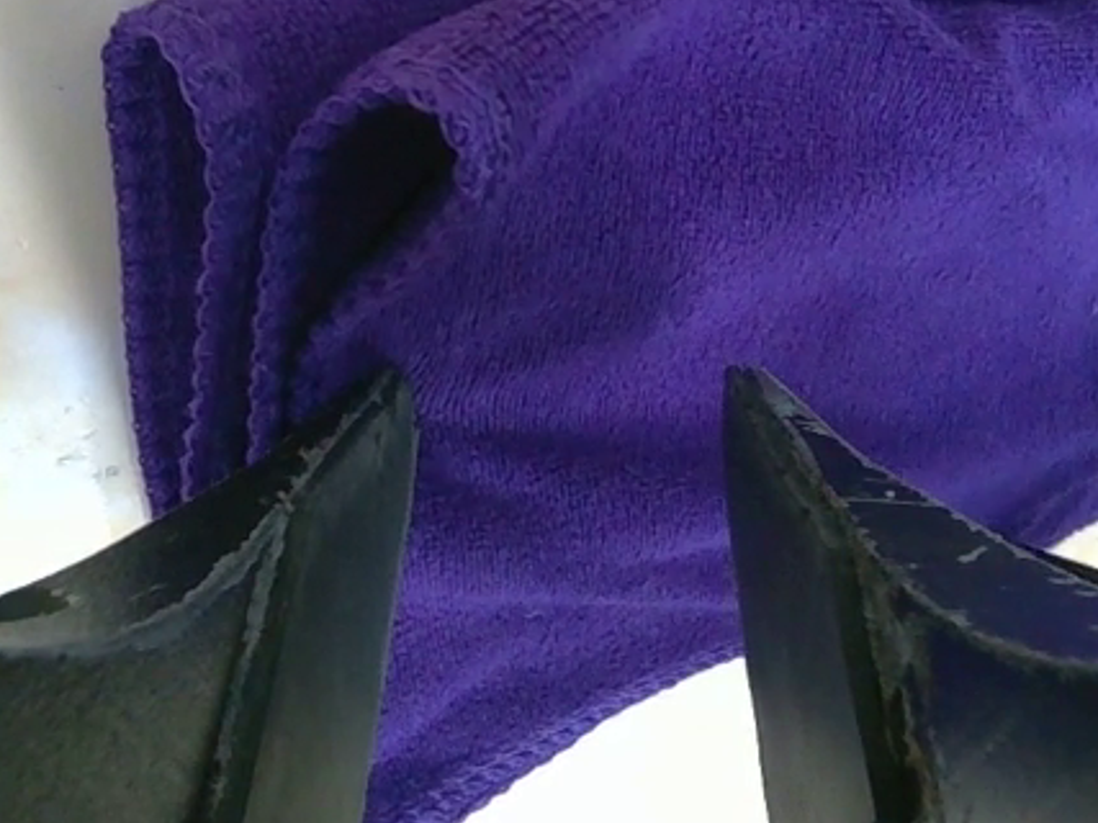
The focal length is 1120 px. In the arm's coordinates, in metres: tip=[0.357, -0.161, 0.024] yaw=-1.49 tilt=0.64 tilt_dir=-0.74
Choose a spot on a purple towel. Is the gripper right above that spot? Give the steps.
Purple towel: at (1060, 181)
Going straight down, the gripper lands at: (561, 396)
Error right in the image ≈ 0.101 m
Error up in the image ≈ 0.011 m
Image right, in the arm's axes = (cos(yaw), sin(yaw)) = (cos(-1.49), sin(-1.49)) = (0.081, -0.997)
Image up, in the arm's axes = (-sin(yaw), cos(yaw)) = (0.997, 0.081)
Move = error right × image right + error up × image up = 0.101 × (0.081, -0.997) + 0.011 × (0.997, 0.081) = (0.019, -0.100) m
New position = tip + move = (0.357, -0.161) + (0.019, -0.100) = (0.376, -0.261) m
Length of the move = √(0.019² + (-0.100)²) = 0.102 m
Lined up (within 0.02 m)? 0.102 ≥ 0.02, so no
